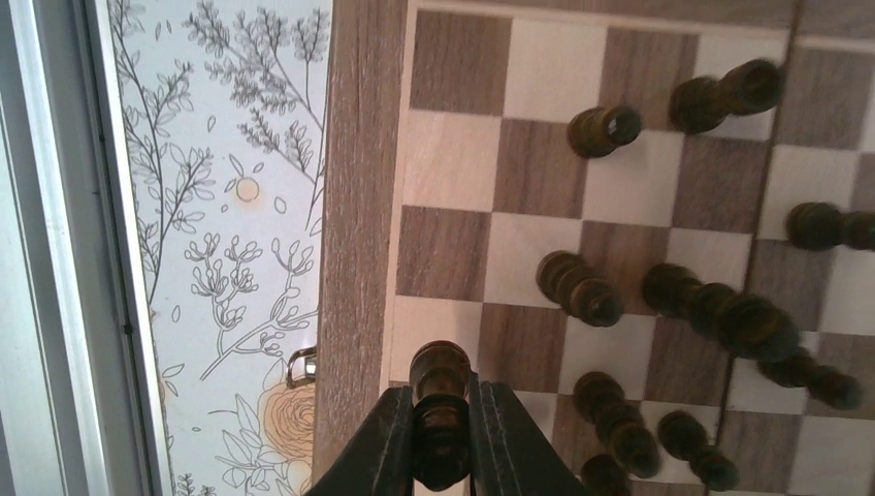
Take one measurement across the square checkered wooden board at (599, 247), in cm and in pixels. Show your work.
Real size: about 13.6 cm
Opposite edges: (390, 246), (793, 248)
Size in pixels = sqrt((793 - 390)^2 + (248 - 246)^2) = 403 px
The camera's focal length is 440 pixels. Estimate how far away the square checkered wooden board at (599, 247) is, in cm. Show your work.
Distance from the camera = focal length * real size / size in pixels = 440 * 13.6 / 403 = 14.8 cm
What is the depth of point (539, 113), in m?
0.143
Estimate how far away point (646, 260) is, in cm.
14.9
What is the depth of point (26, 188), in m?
0.167
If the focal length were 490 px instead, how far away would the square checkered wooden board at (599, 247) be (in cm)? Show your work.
Distance from the camera = focal length * real size / size in pixels = 490 * 13.6 / 403 = 16.5 cm
